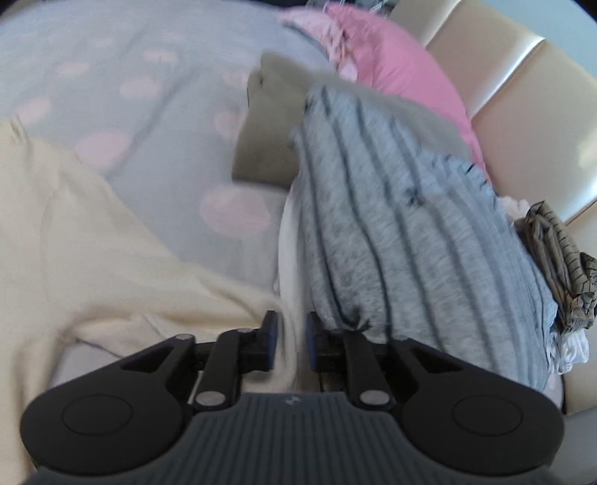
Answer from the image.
Need depth of the spot at (203, 30) from the camera. In inches, please.
21.1 in
From where this photo was taken, how far away is the spot at (187, 119)? In inches, please.
12.7 in
Which of the two, the spot at (318, 44) or the spot at (383, 279), is further from the camera?
The spot at (318, 44)
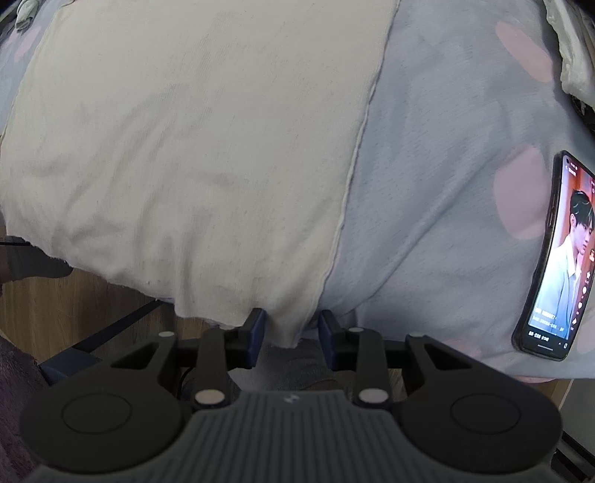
Need depth of the spot at (64, 200) from the camera. In inches, please.
6.3 in
From where this photo was taken, how far away is the spot at (79, 171)? In inches, please.
6.2 in
Which of the two, the spot at (377, 355) or the spot at (211, 127), is further from the camera?
The spot at (211, 127)
